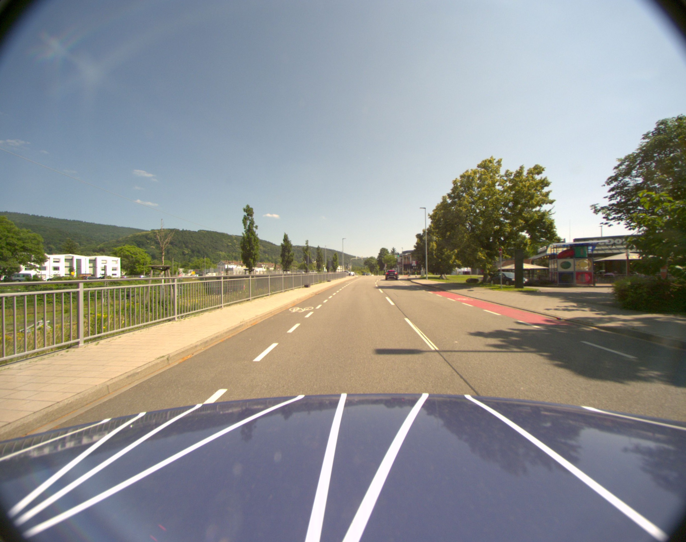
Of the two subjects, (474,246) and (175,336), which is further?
(474,246)

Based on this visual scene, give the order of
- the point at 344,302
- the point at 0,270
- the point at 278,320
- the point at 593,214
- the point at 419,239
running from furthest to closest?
1. the point at 0,270
2. the point at 419,239
3. the point at 593,214
4. the point at 344,302
5. the point at 278,320

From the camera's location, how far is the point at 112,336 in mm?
6044

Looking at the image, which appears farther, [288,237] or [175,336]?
[288,237]

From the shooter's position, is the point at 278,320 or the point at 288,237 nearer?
the point at 278,320

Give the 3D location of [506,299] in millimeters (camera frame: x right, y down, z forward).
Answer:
(8517, 1369, 12682)

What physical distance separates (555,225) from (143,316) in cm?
2360

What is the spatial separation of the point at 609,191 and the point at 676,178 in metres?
4.52

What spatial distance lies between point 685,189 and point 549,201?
6.29 meters

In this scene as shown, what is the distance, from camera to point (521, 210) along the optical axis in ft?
59.4

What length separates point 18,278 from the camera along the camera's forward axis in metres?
61.6

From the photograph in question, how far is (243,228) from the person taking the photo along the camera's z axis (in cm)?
1571

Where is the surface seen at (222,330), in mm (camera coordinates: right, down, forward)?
(-3330, 1568, 6613)

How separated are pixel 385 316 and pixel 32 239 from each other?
9471 centimetres

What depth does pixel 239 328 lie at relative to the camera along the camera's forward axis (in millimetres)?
7013

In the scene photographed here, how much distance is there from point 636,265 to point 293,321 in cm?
1331

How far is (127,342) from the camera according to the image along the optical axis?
5524mm

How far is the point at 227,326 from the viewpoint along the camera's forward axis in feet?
23.3

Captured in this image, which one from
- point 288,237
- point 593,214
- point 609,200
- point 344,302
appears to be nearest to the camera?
point 344,302

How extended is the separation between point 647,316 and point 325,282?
2688cm

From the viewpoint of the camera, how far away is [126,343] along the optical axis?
5.43 metres

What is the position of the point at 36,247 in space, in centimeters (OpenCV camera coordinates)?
(-7509, -637, 5883)

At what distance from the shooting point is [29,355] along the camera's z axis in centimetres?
478
